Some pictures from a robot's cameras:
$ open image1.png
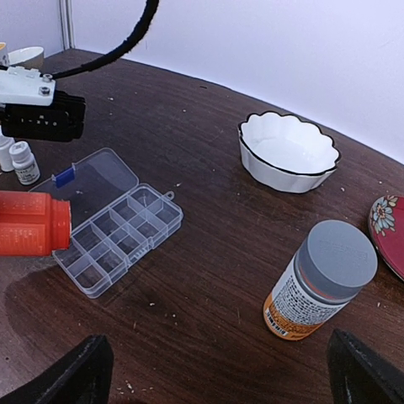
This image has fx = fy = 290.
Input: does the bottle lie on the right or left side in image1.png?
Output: left
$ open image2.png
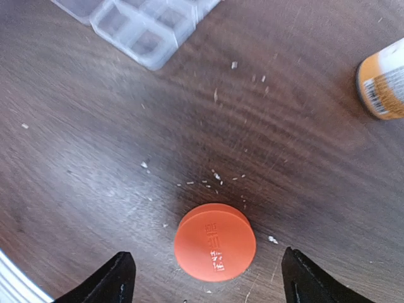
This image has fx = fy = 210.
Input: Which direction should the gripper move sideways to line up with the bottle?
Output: right
